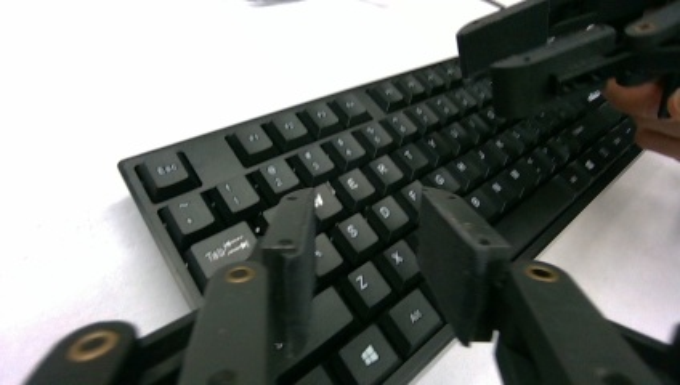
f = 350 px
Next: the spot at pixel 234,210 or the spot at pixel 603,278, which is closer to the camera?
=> The spot at pixel 234,210
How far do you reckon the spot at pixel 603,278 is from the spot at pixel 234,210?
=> About 200 mm
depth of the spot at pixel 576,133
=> About 230 mm
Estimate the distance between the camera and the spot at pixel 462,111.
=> About 210 mm
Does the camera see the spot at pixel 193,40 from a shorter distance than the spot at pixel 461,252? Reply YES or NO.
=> NO
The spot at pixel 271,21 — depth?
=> About 246 mm
